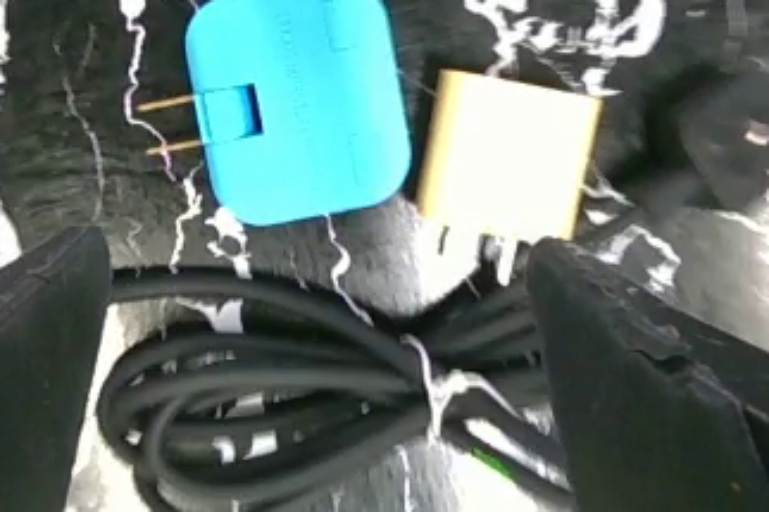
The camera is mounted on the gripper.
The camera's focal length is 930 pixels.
In image coordinates, the cream plug at [505, 155] lies on the following side of the gripper: right.
Horizontal move in the image needed to bring the blue plug at [294, 101] to the cream plug at [505, 155]: right.
